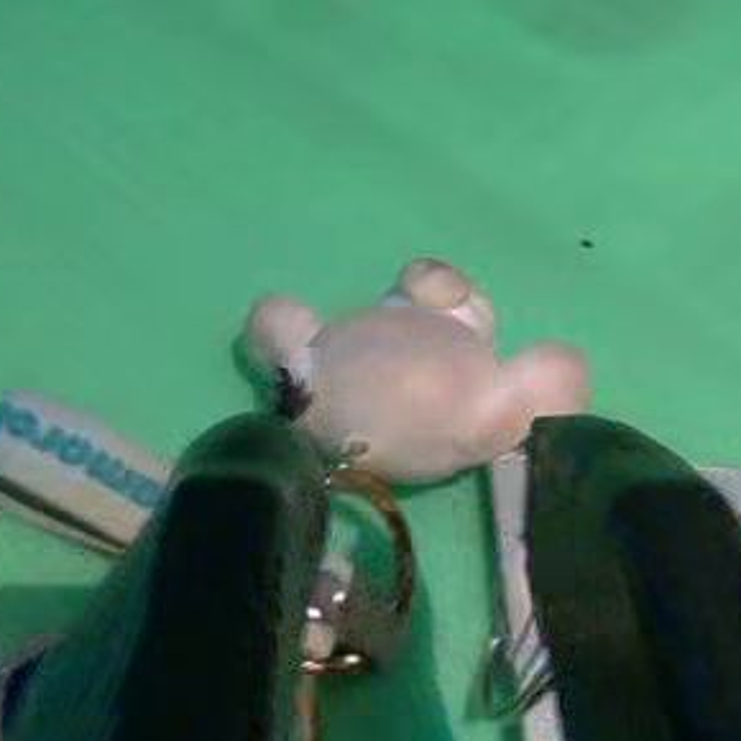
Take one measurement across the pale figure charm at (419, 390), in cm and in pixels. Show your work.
True size ≈ 3.2 cm
Edge pixels: (393, 286), (443, 482)
Size in the image = √((443 − 393)² + (482 − 286)²) = 202 px
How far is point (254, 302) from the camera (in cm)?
18.0
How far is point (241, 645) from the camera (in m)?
0.07
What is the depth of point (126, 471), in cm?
15.2
